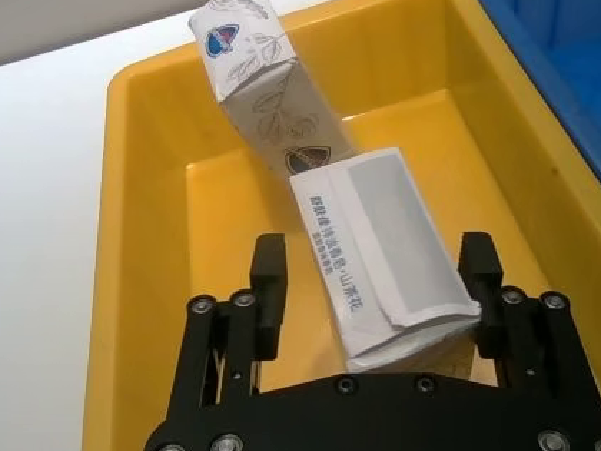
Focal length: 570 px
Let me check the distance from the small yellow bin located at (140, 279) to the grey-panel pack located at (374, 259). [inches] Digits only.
4.7
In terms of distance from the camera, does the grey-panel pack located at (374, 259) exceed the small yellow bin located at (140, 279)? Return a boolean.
false
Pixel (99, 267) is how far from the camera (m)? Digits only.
0.219
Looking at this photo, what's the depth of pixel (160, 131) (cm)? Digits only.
30.9
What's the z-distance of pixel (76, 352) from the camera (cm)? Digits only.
28.9
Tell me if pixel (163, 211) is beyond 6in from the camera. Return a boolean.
true
